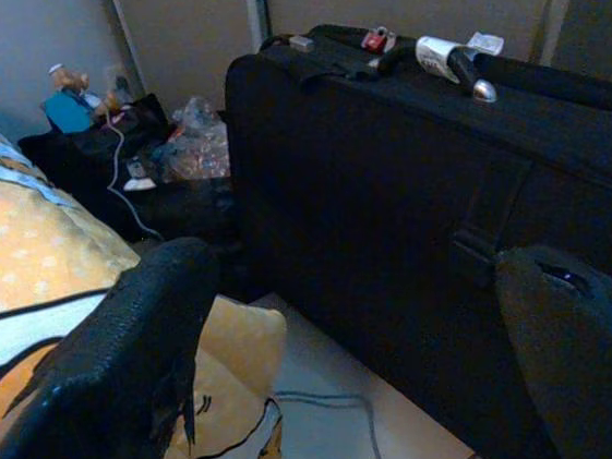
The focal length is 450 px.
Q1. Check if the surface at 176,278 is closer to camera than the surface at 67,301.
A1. yes

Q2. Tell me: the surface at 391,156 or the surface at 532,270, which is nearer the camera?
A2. the surface at 532,270

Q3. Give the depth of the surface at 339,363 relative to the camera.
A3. roughly 913 mm

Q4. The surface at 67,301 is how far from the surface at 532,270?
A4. roughly 315 mm

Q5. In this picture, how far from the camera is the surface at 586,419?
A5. roughly 70 mm

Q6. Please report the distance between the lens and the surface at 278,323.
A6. roughly 578 mm

